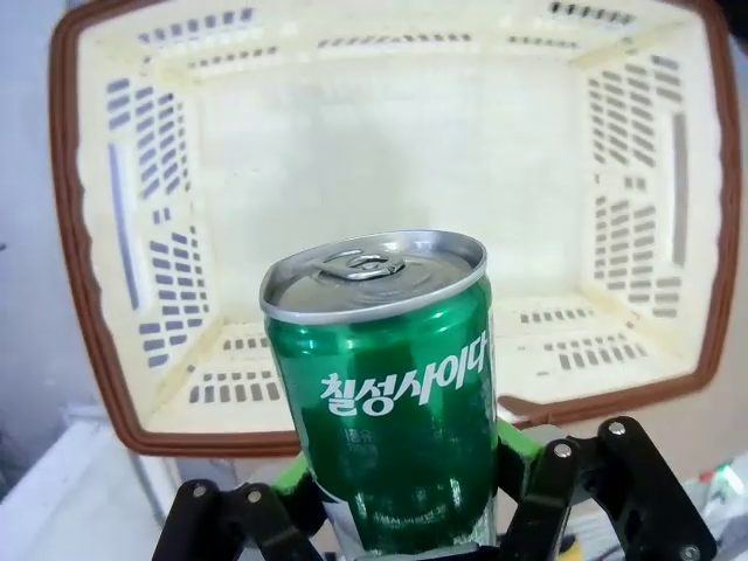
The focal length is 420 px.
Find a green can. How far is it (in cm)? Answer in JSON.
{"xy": [380, 374], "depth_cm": 8.4}
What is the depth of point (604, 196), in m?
0.336
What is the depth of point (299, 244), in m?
0.384
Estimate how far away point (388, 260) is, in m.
0.105
